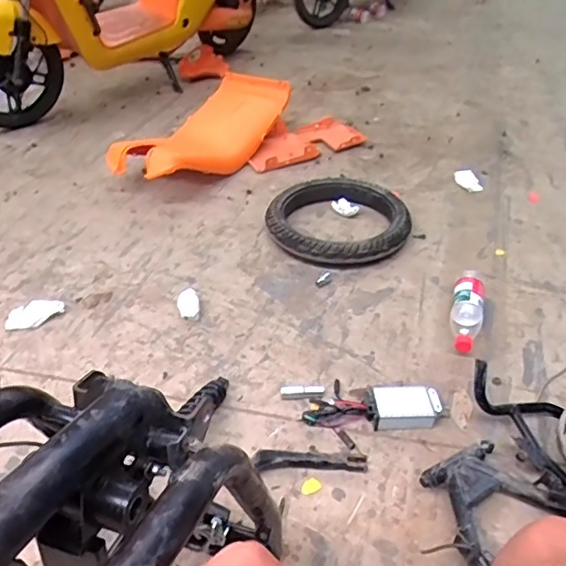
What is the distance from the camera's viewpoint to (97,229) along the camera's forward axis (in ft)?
4.39

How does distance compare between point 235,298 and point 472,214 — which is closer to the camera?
point 235,298

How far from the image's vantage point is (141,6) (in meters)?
1.79

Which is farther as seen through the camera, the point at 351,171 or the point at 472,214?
the point at 351,171

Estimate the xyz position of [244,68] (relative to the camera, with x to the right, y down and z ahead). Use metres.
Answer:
(-0.150, -0.842, 2.082)

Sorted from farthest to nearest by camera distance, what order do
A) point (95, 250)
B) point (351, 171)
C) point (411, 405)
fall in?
point (351, 171), point (95, 250), point (411, 405)

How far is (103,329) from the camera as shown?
1.09 m

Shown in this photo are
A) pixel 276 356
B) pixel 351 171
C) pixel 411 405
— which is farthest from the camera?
pixel 351 171

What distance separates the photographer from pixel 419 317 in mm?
1111

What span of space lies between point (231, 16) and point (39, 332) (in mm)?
1385

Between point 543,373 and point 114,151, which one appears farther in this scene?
point 114,151

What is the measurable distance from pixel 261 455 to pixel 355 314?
1.285ft

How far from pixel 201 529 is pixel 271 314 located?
482 millimetres

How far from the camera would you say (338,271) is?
120.7cm

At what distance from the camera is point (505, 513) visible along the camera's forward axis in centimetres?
80.7

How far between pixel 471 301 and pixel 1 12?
4.856ft

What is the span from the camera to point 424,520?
801 millimetres

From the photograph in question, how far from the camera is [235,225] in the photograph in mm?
1346

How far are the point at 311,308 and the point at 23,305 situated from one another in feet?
2.00

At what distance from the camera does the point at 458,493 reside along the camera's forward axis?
0.79m

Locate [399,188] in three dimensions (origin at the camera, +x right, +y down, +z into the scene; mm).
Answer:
(316, -257, 1441)

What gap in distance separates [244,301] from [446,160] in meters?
0.76

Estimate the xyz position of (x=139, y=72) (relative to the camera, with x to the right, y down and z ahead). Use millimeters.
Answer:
(-563, -826, 2088)
